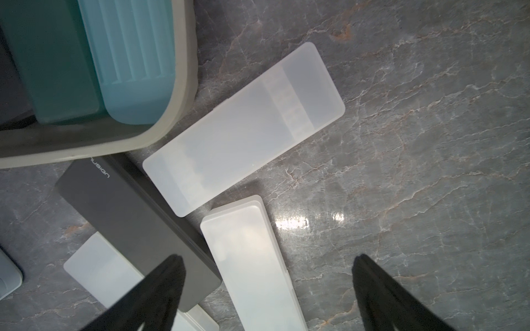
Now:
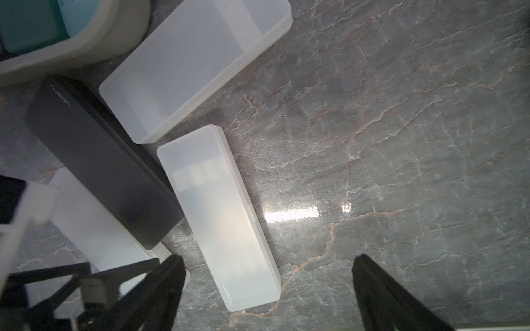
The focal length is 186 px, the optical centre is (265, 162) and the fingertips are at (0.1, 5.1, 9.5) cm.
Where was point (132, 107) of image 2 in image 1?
[176, 182]
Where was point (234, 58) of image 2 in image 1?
[285, 146]
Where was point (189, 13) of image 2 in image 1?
[244, 102]
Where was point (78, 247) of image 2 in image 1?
[100, 301]
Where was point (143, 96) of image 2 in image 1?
[189, 172]
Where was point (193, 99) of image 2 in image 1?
[238, 178]
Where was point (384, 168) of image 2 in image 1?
[411, 240]
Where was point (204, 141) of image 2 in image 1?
[249, 214]
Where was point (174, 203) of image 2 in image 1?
[213, 270]
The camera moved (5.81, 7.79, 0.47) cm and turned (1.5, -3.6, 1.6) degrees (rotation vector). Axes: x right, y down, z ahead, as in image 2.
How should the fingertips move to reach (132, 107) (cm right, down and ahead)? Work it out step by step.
Same point in image 1: (176, 182)
Lens distortion: small
Without the rotation = (176, 182) rotated by (-1.5, 3.6, -1.6) degrees = (190, 189)
Disparity in y = 189 − 107 = 82 px
Pixels from centre = 189 − 162 = 27 px
Depth = (focal length × move down − pixels from centre × move ahead) ÷ disparity = (186 × 7.79 − 27 × 0.47) ÷ 82 = (1448.94 − 12.69) ÷ 82 = 1436.25 ÷ 82 = 17.5 cm
Right of the camera ≈ -12.5 cm
Down from the camera ≈ -4.8 cm
From the fingertips = (right, down, depth) − fingertips = (-12.5, -4.8, 17.5) − (0.1, 5.1, 9.5) = (-12.6, -9.9, 8.0) cm
Between the fingers? no
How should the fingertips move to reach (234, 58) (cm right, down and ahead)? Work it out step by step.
Same point in image 1: (285, 146)
Lens distortion: small
Without the rotation = (285, 146) rotated by (-1.5, 3.6, -1.6) degrees = (296, 150)
Disparity in y = 150 − 58 = 92 px
Pixels from centre = 150 − 162 = -12 px
Depth = (focal length × move down − pixels from centre × move ahead) ÷ disparity = (186 × 7.79 − (-12) × 0.47) ÷ 92 = (1448.94 − (-5.64)) ÷ 92 = 1454.58 ÷ 92 = 15.8 cm
Right of the camera ≈ -2.6 cm
Down from the camera ≈ -8.2 cm
From the fingertips = (right, down, depth) − fingertips = (-2.6, -8.2, 15.8) − (0.1, 5.1, 9.5) = (-2.7, -13.3, 6.3) cm
Between the fingers? no
